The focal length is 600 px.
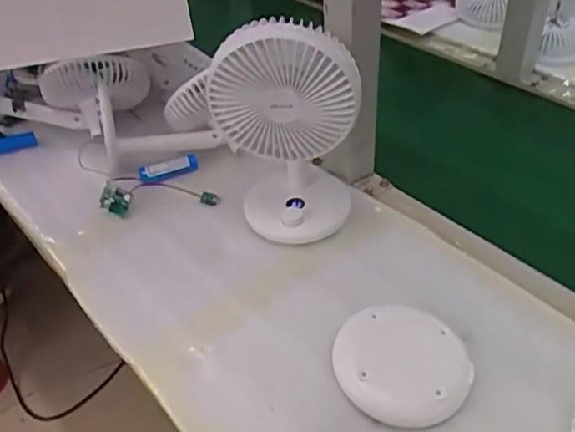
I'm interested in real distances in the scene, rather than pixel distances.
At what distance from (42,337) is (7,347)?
10.6 centimetres

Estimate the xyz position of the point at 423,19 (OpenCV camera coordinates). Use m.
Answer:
(0.229, -0.330, 1.013)

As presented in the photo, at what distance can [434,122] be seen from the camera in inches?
40.39

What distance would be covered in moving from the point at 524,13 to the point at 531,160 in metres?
0.33

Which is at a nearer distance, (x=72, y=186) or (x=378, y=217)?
(x=378, y=217)

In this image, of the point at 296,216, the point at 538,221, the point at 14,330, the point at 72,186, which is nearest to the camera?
the point at 296,216

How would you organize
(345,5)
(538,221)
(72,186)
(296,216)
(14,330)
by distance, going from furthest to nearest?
(14,330), (538,221), (72,186), (296,216), (345,5)

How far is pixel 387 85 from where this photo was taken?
39.85 inches

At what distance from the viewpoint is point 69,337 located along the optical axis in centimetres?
143.5

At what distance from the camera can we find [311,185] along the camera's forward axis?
0.65 metres

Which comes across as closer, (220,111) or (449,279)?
(220,111)

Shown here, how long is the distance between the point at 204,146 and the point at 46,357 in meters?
0.98

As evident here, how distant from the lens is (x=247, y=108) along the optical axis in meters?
0.53

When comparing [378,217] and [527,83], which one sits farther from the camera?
[527,83]

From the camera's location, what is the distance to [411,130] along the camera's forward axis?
3.449 feet

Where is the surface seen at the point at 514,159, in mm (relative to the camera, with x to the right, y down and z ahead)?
(393, -98, 1036)

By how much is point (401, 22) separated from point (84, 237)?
2.101ft

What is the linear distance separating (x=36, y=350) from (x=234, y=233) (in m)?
1.06

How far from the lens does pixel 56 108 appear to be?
2.690 feet

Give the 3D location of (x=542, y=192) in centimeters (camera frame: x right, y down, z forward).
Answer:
(44.9, -4.1, 105.2)

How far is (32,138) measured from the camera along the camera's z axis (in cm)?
85.5

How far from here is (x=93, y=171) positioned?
71.7cm

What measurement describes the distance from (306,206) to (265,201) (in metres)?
0.05
